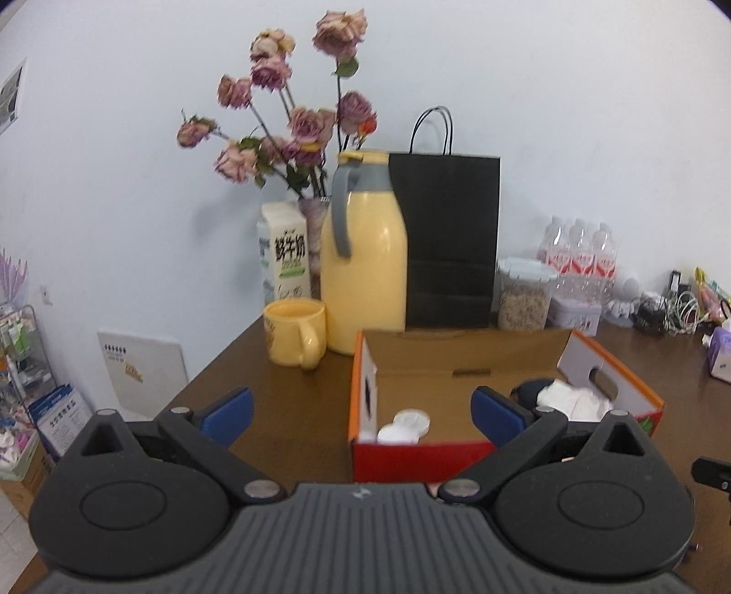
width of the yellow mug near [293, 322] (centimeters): 8.8
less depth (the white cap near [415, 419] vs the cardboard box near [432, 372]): white cap
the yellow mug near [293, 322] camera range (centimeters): 47.2
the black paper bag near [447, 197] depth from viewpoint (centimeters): 57.9
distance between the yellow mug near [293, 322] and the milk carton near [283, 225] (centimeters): 19.1
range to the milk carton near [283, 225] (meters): 0.567
